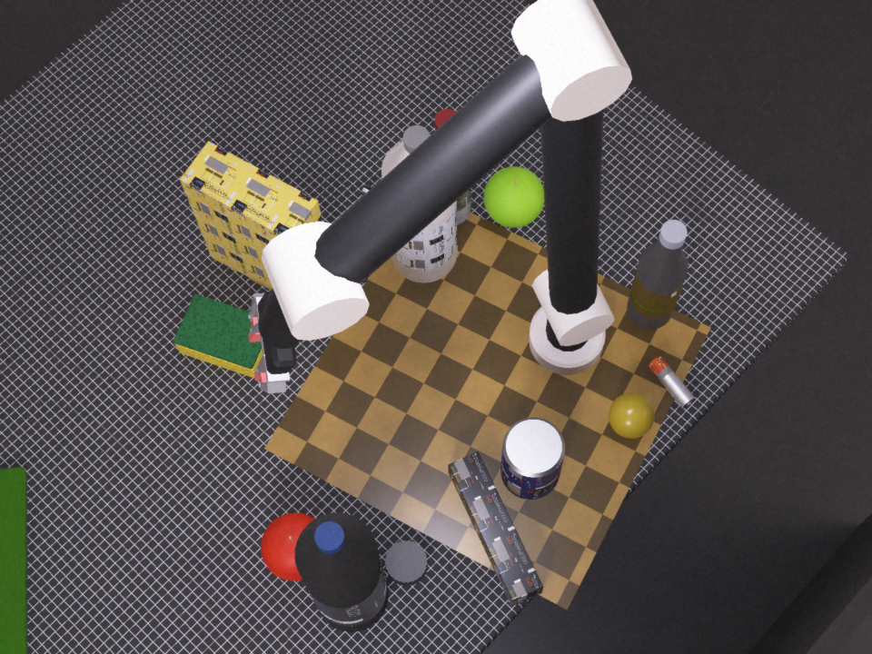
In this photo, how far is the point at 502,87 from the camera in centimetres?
117.0

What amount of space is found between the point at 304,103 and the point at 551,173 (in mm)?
720

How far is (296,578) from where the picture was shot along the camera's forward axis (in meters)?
1.681

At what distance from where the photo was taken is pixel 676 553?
252.4 cm

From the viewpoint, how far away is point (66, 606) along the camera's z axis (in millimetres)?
1719

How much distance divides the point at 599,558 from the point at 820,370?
557 mm

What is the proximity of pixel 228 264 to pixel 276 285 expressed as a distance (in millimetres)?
633

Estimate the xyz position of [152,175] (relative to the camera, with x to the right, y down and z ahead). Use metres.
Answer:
(-0.389, -0.207, 1.935)

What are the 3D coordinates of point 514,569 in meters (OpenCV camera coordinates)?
(0.094, 0.289, 1.684)

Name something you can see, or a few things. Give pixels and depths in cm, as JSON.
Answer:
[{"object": "bottle", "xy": [658, 278], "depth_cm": 169.8}]

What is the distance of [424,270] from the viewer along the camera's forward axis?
5.997 ft

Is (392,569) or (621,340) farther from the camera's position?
(621,340)

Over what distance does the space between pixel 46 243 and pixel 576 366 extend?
72.8 centimetres

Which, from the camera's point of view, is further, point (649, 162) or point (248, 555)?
point (649, 162)

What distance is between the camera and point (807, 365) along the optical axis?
2651 mm

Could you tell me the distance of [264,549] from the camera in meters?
1.679

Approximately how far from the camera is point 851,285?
2.709m

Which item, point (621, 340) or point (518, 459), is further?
point (621, 340)
